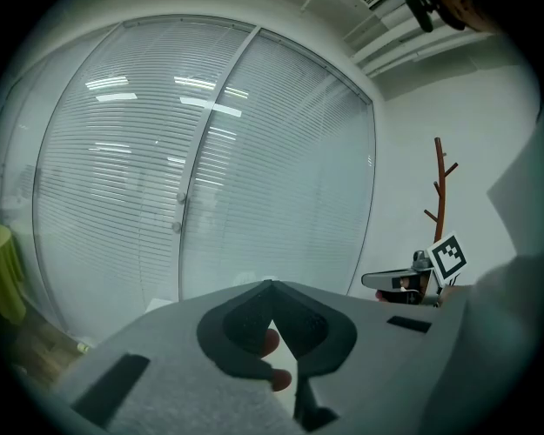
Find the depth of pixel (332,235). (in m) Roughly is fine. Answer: Maybe 0.71 m.
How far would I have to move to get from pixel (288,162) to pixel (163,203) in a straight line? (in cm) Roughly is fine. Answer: Straight line: 54 cm.
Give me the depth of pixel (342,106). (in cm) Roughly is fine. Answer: Looks like 67 cm.
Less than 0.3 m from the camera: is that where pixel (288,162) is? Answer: Nope
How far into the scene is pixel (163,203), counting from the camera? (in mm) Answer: It's 393 mm away.
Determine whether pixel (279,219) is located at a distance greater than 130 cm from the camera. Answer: Nope
